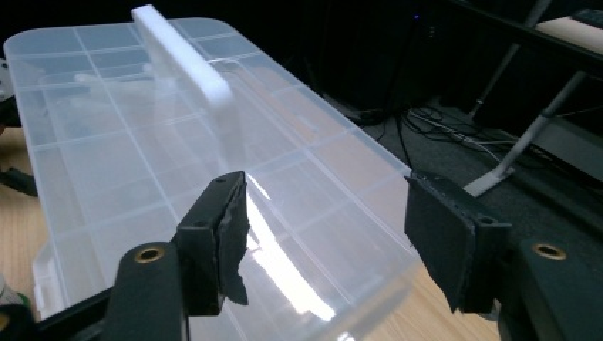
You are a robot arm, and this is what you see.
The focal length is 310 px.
Q1. How much more depth does the point at (569, 17) have than the point at (411, 300), in metres?
A1. 0.68

Q2. What's the depth to the point at (474, 161), in metres?
A2. 1.61

Q3. Let me know how far beyond the point at (441, 41) the point at (384, 124) sits along the viewing direction. (Unit: metres)
A3. 0.23

Q4. Camera-to-point at (363, 81) range, in metres?
A4. 1.60

Q5. need distance the point at (572, 168) to the point at (569, 17)
(Unit: metres)
A5. 0.94

Q6. depth from camera for the point at (572, 168)
(Unit: metres)
A6. 1.60

Q7. how far is the point at (411, 300) from the point at (474, 161) in real life
(Unit: metres)
A7. 1.52

